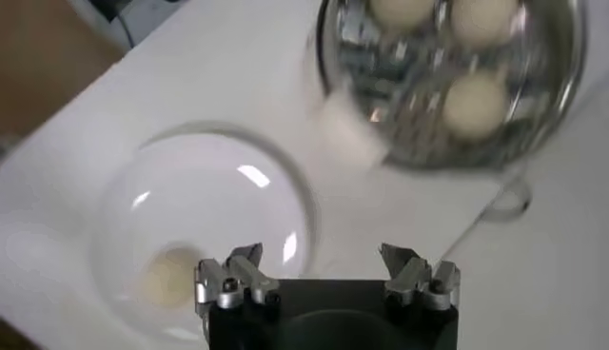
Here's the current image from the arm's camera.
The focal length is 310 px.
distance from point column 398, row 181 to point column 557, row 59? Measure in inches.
Best guess: 10.4 inches.
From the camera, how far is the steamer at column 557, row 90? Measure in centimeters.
33.7 centimeters or so.
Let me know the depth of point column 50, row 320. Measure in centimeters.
About 44.2 centimeters.
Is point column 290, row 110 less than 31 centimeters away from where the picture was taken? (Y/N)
N
